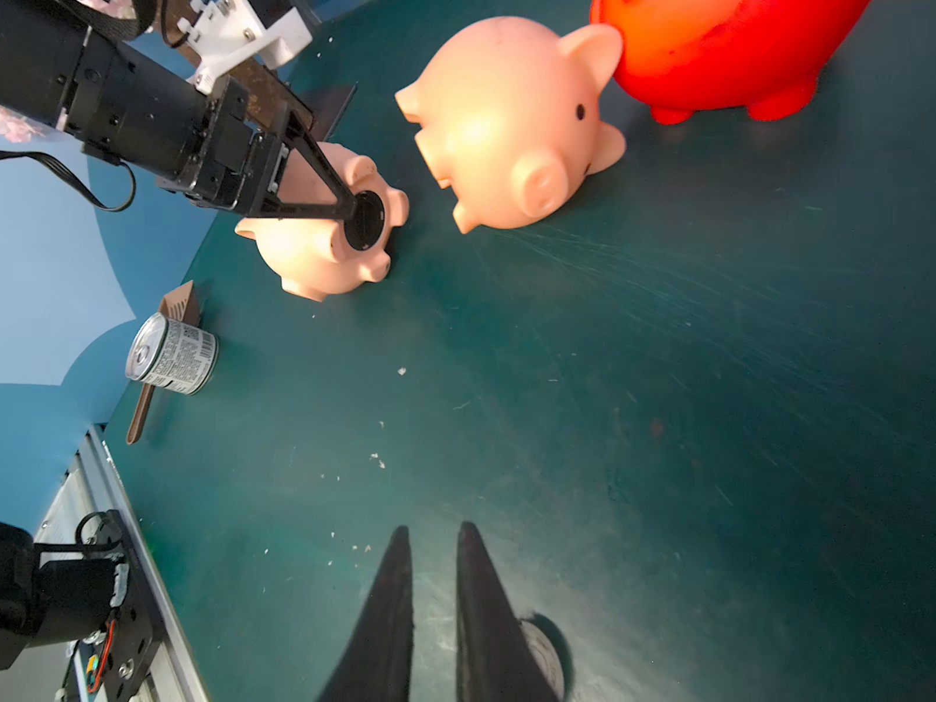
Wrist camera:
Q1. If you widened the canvas to add room next to the peach piggy bank seen at x=512, y=137 on the side away from the red piggy bank seen at x=711, y=54, which edge would you extend, right or left?
A1. Left

Q2. If the red piggy bank seen at x=711, y=54 were pushed to the left in the image, would it end up nearer the photo's centre?
A2. Yes

